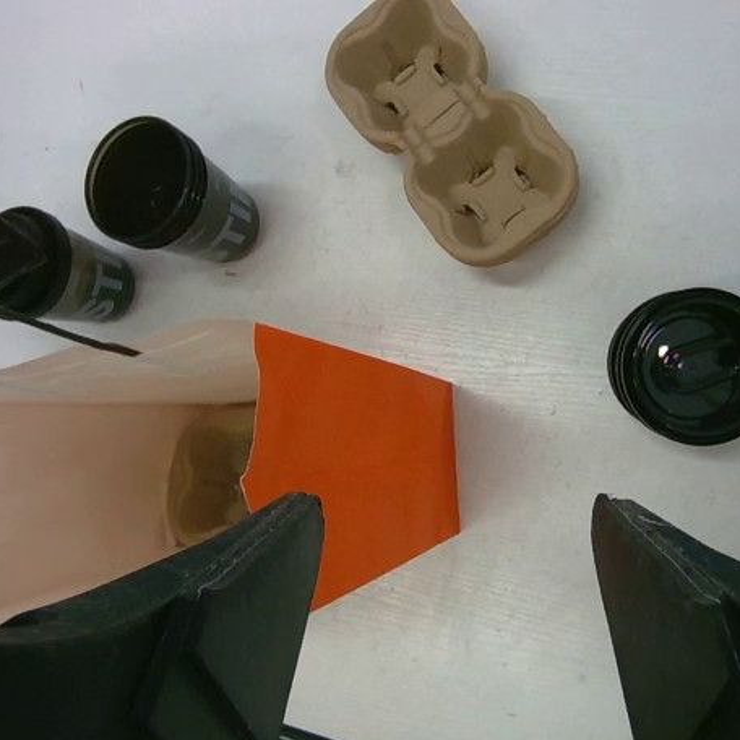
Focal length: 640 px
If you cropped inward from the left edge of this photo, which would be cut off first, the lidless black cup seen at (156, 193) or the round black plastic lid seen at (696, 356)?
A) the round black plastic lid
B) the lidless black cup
B)
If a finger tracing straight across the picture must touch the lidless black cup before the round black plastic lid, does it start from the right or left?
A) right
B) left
B)
